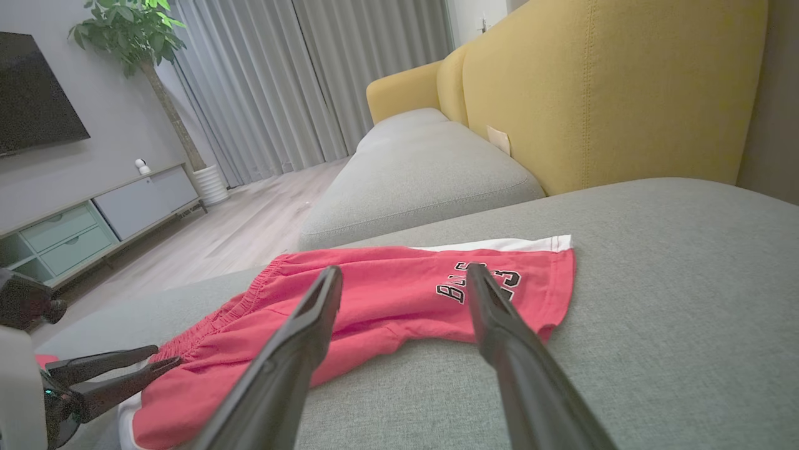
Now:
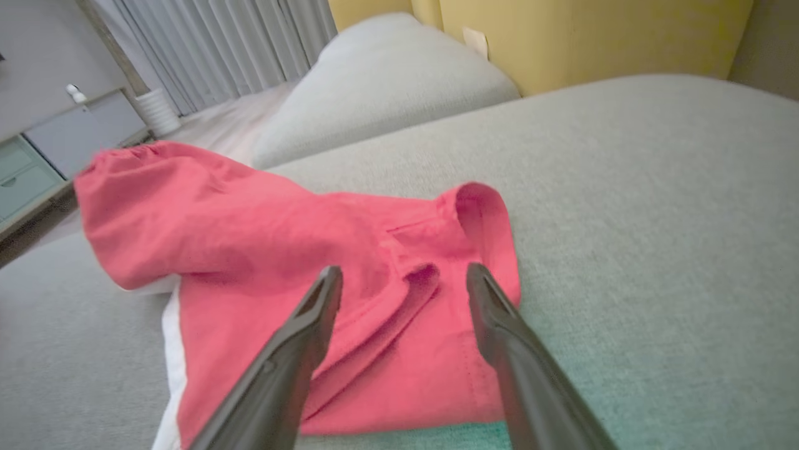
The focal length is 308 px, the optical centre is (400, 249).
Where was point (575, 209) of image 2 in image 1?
[599, 312]
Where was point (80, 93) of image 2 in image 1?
[145, 166]
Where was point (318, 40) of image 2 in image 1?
[356, 128]
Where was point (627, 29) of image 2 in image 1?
[636, 138]
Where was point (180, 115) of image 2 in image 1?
[228, 187]
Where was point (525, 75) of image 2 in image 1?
[546, 172]
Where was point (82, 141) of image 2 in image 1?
[141, 207]
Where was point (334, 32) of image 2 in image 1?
[371, 123]
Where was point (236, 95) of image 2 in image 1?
[280, 172]
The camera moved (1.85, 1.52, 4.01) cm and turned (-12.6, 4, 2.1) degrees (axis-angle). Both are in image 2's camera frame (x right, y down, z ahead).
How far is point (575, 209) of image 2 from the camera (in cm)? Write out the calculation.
In image 1: (599, 312)
Lens distortion: small
With the camera's turn undone = (599, 312) rotated by (12.6, -4, -2.1) degrees = (568, 236)
Disparity in y = 236 - 209 = 27 px
Pixels from centre = 236 - 249 = -13 px
Depth = (focal length * move down - pixels from centre * move ahead) / disparity = (308 * 1.52 - (-13) * 4.01) / 27 = (468.16 - (-52.13)) / 27 = 520.29 / 27 = 19.3 cm
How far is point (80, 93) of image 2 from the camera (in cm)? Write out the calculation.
In image 1: (145, 166)
Lens distortion: too large to triangulate
Depth ≈ 230.3 cm
